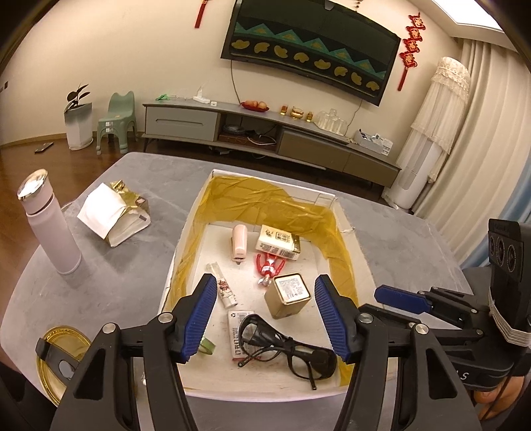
[request] The pink stapler seen at (239, 241) is how far from the cream carton seen at (277, 246) in millimeters?
[reply] 65 millimeters
[request] I need the actual distance from the gold tin seen at (287, 294) to the slim tube seen at (222, 288), not the on-screen one. [millimeters]
[reply] 97 millimeters
[request] Looking at this photo, what's the depth of the table seen at (110, 265) in millimeters?
[reply] 264 millimeters
[request] Sanity check: how long is the cream carton seen at (277, 246) really in millimeters?
[reply] 75 millimeters
[request] Pick the farther one: the box seen at (183, 240) or the slim tube seen at (222, 288).
[reply] the slim tube
[request] how far the table seen at (110, 265) from the box seen at (183, 240)
[millimeters]
[reply] 183 millimeters
[request] Give me the depth of the gold tin seen at (287, 294). [millimeters]
[reply] 260 millimeters
